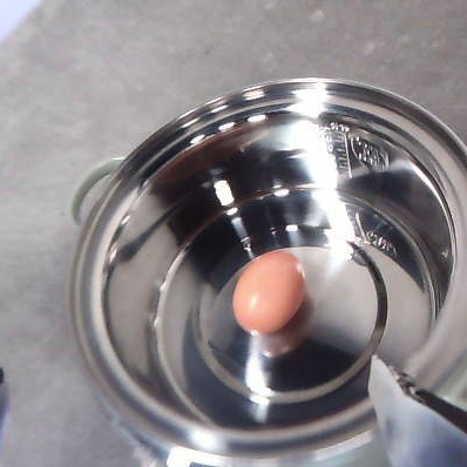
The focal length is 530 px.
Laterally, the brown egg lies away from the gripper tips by 4.8 cm right.
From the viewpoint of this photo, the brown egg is 33.0 cm away.
